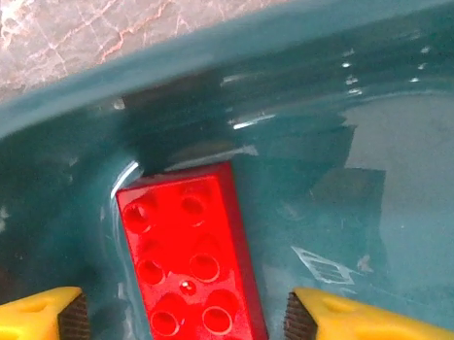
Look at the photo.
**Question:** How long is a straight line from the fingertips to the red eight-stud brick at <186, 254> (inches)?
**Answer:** The red eight-stud brick at <186, 254> is located 0.6 inches from the end effector's fingertips.

